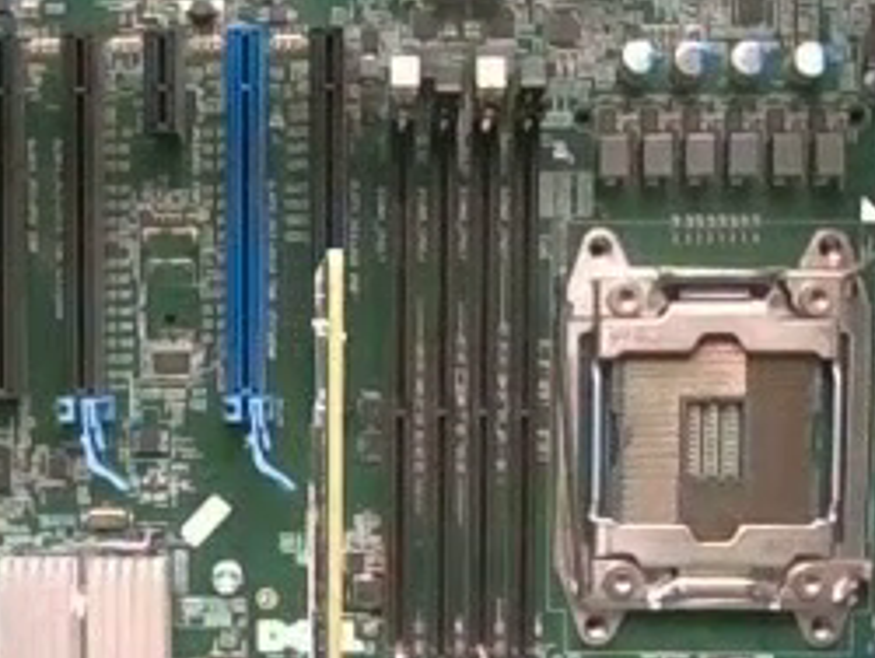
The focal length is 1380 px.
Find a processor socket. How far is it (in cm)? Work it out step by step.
Location: (715, 383)
Endpoints: (712, 609), (717, 269)
Apparent size = √((717 − 712)² + (609 − 269)²) = 340 px
Actual size ≈ 8.4 cm
Distance from the camera = focal length × actual size / apparent size = 1380 × 8.4 / 340 = 34.1 cm
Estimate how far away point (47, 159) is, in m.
0.349
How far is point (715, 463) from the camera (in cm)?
34.1
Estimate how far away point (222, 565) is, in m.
0.351
